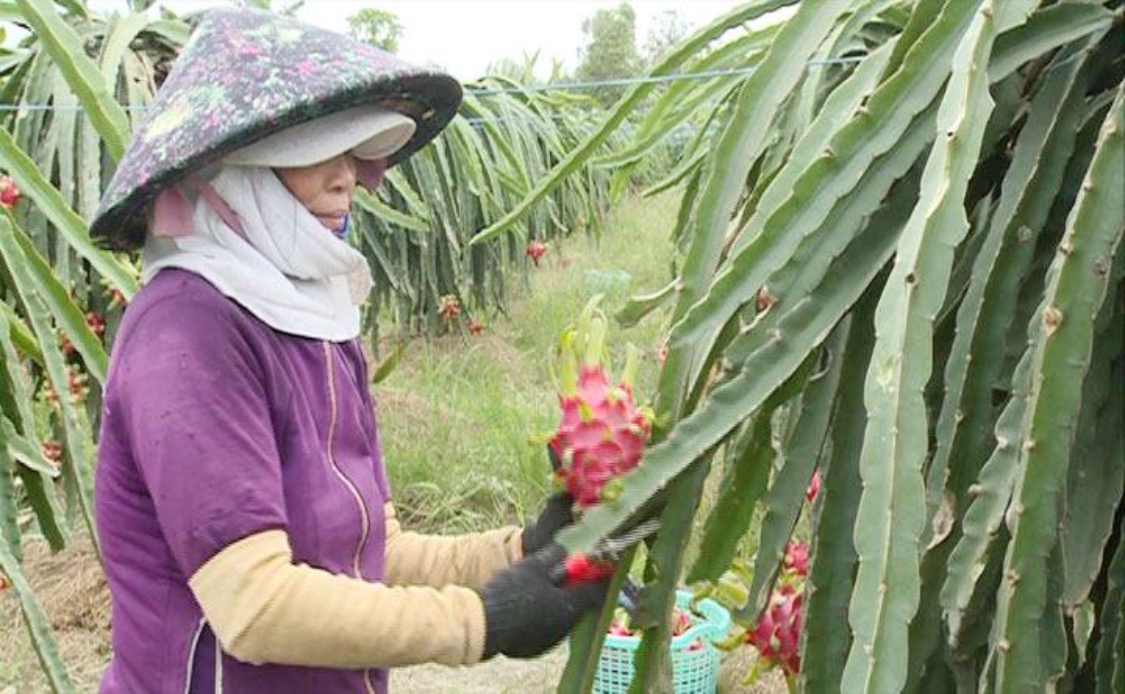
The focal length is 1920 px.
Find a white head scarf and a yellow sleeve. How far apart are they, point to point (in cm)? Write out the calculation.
White head scarf: at (269, 257), depth ≈ 195.7 cm
Yellow sleeve: at (328, 611), depth ≈ 185.6 cm
Offset in the image plane ≈ 35.5 cm
Depth offset = 195.7 − 185.6 = 10.1 cm
Distance = √(offset in the image plane² + depth offset²) = √(35.5² + 10.1²) = 36.9 cm
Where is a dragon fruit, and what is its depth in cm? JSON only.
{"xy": [596, 414], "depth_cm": 186.4}
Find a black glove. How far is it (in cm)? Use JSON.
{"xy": [533, 605], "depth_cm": 191.8}
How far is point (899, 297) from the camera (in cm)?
152.4
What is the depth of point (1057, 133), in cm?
169.4
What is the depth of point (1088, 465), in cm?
164.7
